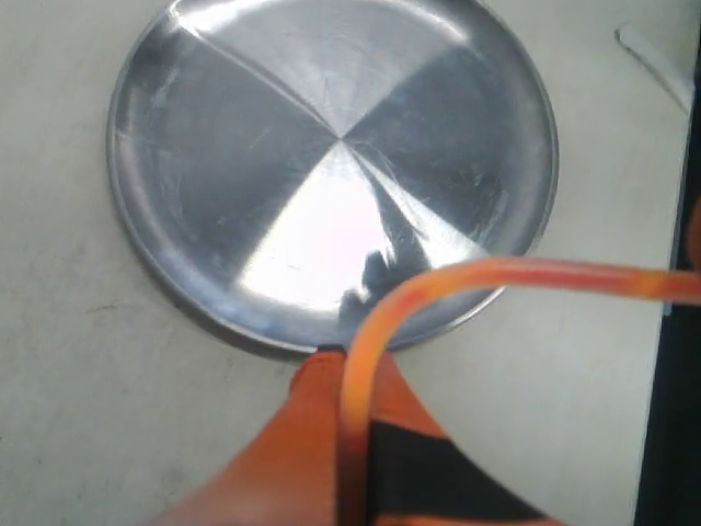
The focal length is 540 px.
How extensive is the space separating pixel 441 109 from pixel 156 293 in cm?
19.9

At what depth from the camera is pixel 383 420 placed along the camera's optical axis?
8.5 cm

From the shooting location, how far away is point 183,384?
27.5cm

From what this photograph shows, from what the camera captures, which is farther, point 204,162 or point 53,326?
point 204,162

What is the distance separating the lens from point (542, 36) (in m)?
0.36

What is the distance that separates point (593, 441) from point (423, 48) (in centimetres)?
24.9

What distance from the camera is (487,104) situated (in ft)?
1.10

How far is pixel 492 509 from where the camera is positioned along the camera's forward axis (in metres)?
0.06

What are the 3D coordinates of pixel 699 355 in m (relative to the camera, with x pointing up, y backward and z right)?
(-0.066, -0.307, 0.198)

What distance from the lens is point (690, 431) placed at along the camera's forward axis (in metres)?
0.30

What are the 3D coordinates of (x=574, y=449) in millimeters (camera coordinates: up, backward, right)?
(-111, -285, 118)

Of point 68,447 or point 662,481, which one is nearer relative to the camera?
point 68,447

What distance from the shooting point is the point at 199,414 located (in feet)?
0.89

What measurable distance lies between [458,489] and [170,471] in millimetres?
235

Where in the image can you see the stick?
(438, 287)

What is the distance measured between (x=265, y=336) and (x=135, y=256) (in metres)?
0.09

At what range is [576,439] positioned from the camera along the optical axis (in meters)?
0.29

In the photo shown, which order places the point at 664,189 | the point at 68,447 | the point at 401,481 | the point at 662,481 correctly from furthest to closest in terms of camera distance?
the point at 664,189 → the point at 662,481 → the point at 68,447 → the point at 401,481
